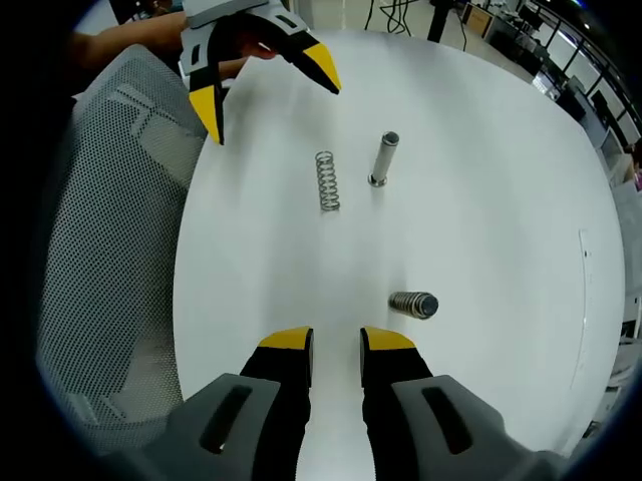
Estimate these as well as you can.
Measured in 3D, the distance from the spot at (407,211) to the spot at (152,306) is 281 mm.
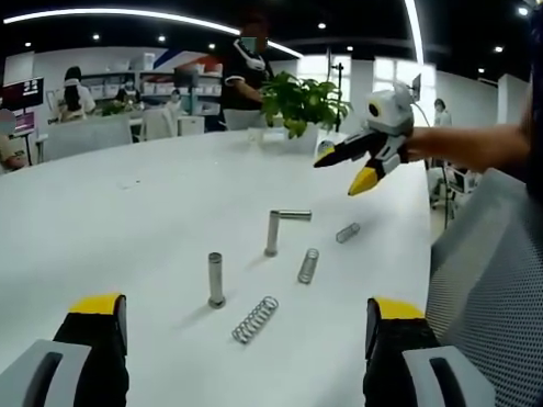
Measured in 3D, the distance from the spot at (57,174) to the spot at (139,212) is 455 mm.
